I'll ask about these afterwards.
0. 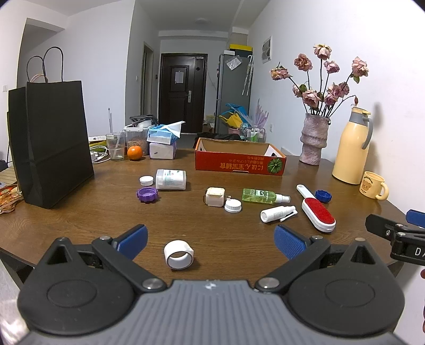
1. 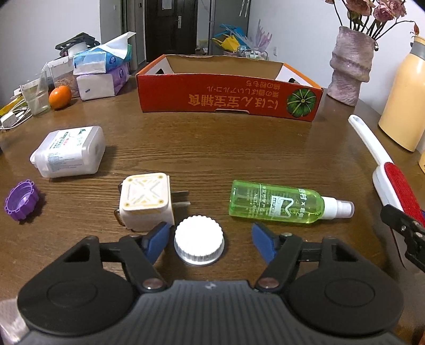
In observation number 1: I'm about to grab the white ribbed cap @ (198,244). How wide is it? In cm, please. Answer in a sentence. A grasp on the white ribbed cap @ (198,244) requires a jaw opening of about 3.8cm.
